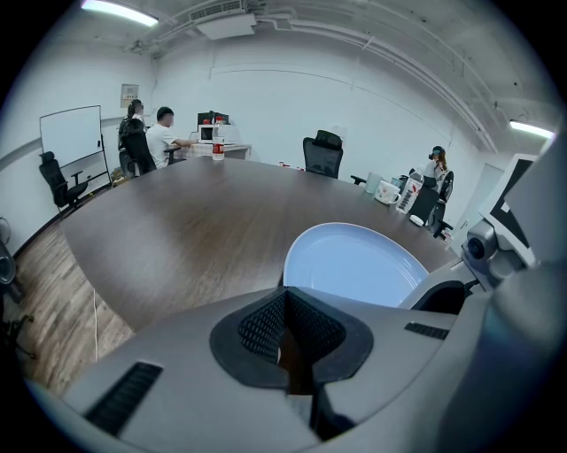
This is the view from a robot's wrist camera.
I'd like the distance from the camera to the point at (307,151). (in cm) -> 141.4 centimetres
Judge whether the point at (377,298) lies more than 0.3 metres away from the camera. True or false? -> false
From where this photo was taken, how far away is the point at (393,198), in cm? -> 52.8 centimetres
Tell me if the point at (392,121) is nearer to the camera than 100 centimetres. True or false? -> false
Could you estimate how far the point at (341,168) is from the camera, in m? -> 2.441 metres
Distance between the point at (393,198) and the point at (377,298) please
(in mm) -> 586 millimetres
